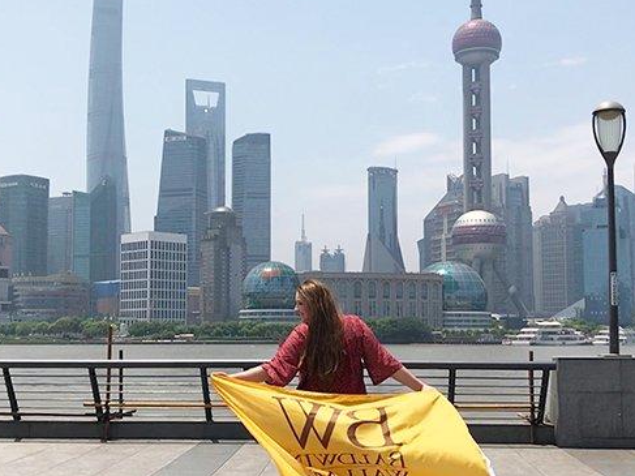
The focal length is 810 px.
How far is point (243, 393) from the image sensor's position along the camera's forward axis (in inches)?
224

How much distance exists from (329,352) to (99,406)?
27.8 feet

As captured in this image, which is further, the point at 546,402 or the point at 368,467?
the point at 546,402

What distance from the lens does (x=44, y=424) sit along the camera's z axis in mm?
13135

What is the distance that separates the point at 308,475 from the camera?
522cm

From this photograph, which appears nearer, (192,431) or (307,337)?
(307,337)

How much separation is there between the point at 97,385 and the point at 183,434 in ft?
5.26

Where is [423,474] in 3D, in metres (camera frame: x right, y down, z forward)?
(0.67, 1.50, 5.17)

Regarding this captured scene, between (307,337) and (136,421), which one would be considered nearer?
(307,337)

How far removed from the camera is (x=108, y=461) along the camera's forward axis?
11029 millimetres

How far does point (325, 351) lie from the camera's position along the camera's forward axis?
5387 millimetres

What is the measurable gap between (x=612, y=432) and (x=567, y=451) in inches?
31.9

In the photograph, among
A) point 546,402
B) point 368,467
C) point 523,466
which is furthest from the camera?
point 546,402

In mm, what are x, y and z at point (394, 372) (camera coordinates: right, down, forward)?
(524, 919, 5569)

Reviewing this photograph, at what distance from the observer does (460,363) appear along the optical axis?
1250 centimetres

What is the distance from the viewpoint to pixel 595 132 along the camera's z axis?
44.9 ft

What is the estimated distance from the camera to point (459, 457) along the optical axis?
5235 mm

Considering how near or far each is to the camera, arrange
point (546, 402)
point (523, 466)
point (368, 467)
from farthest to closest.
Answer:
point (546, 402)
point (523, 466)
point (368, 467)

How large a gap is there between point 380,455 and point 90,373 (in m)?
9.06

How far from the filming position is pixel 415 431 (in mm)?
5338

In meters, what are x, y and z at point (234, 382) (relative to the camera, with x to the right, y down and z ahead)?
(-0.59, 1.03, 5.75)

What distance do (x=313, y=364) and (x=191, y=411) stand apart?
76.1 feet

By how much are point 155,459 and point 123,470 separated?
0.87 m
